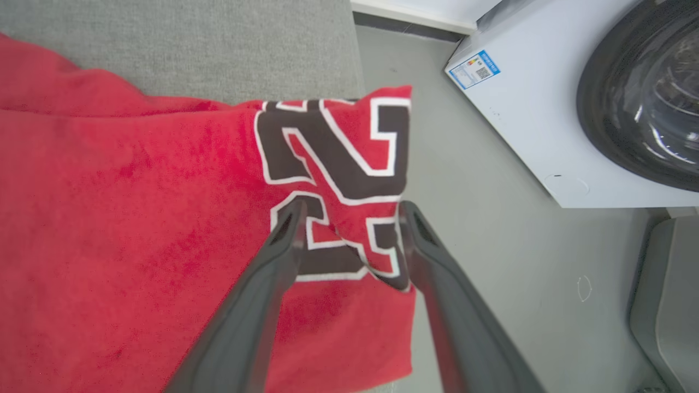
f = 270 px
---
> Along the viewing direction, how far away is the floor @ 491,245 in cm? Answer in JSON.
{"value_cm": 71.4}
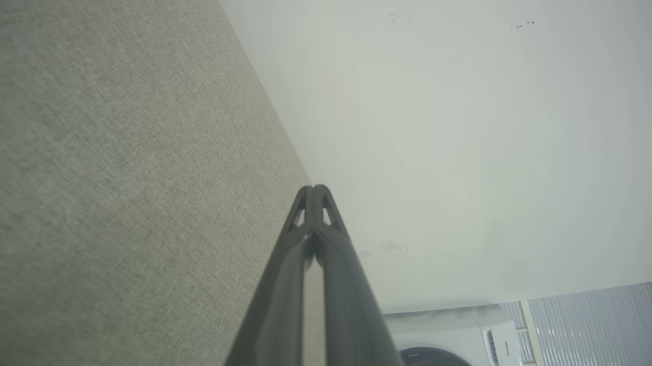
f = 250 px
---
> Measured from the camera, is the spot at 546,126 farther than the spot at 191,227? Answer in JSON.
{"value": true}
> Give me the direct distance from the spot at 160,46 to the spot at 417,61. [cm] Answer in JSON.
{"value_cm": 51.7}
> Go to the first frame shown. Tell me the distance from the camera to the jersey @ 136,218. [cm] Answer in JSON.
{"value_cm": 12.3}
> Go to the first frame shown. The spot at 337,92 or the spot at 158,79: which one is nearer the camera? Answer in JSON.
{"value": "spot at 158,79"}
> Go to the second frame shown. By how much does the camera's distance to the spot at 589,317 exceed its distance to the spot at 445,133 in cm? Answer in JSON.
{"value_cm": 30.1}
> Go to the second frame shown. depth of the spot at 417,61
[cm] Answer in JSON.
{"value_cm": 55.1}
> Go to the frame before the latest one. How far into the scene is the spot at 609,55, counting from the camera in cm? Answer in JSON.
{"value_cm": 48.0}
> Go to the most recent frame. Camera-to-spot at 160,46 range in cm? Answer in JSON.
{"value_cm": 19.2}
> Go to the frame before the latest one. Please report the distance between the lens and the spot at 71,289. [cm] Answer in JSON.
{"value_cm": 11.1}
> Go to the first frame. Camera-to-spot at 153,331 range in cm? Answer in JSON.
{"value_cm": 12.5}
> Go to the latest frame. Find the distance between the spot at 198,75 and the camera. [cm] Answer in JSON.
{"value_cm": 22.7}
